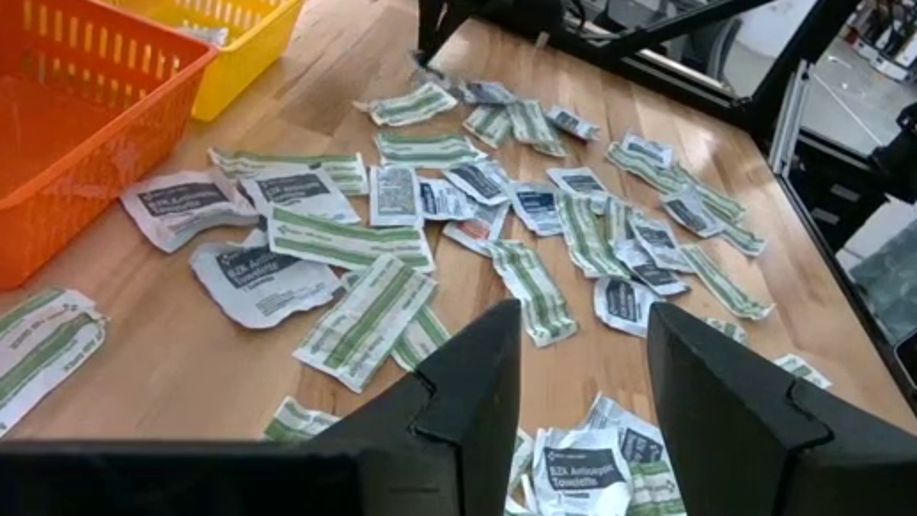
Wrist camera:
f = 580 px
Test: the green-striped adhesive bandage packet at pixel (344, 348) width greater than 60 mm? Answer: no
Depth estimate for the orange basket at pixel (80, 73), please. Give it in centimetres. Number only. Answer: 30.9
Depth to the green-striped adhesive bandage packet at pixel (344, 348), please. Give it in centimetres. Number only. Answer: 26.7
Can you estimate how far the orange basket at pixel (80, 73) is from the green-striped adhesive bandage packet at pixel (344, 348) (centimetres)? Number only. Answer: 21.6
